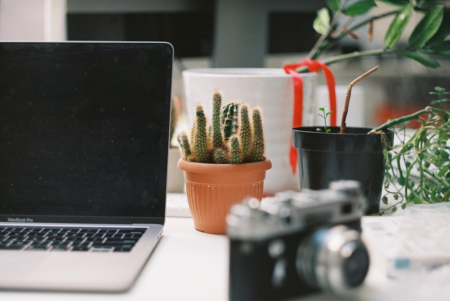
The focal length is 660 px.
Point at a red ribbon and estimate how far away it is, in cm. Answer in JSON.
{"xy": [300, 96], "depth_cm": 78.7}
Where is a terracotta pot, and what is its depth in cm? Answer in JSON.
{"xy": [220, 190], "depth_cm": 69.2}
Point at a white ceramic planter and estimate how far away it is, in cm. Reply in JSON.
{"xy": [267, 99], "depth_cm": 79.0}
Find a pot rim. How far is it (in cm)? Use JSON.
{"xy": [240, 72], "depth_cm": 88.8}
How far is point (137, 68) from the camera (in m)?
0.708
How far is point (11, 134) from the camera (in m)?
0.714
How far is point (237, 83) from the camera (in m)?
0.785
